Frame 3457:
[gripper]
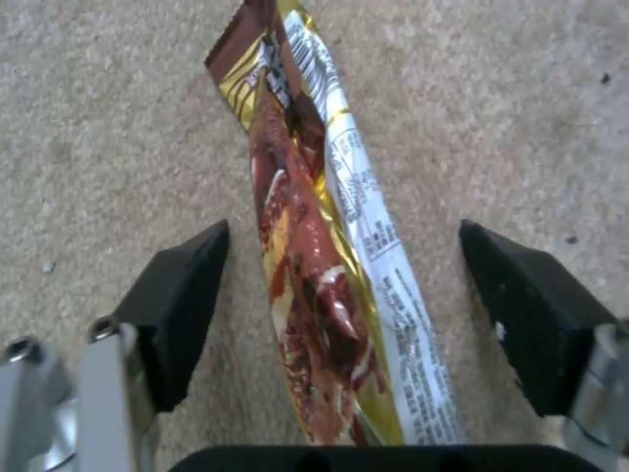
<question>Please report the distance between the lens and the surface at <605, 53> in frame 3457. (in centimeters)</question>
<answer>The depth is 13.0 centimeters.</answer>
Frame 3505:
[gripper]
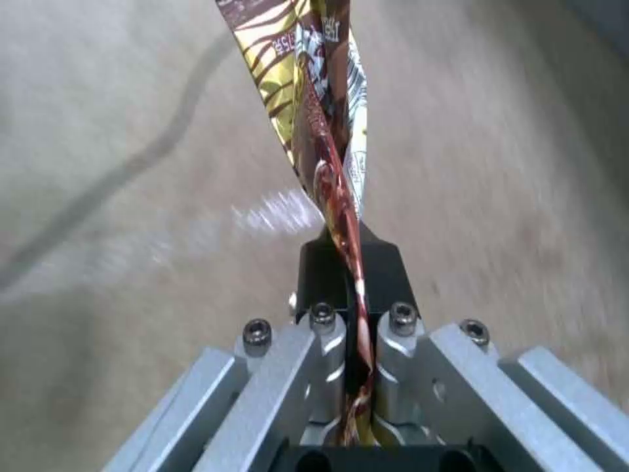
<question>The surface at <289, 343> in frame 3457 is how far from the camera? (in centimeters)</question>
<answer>It's about 10.5 centimeters away.</answer>
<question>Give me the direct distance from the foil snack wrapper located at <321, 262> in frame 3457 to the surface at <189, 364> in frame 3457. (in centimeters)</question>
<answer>About 4.6 centimeters, straight-line.</answer>
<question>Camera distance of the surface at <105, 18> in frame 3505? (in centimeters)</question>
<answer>The camera is 65.3 centimeters from the surface at <105, 18> in frame 3505.</answer>
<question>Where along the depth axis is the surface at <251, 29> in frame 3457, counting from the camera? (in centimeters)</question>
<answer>Close to 13.3 centimeters.</answer>
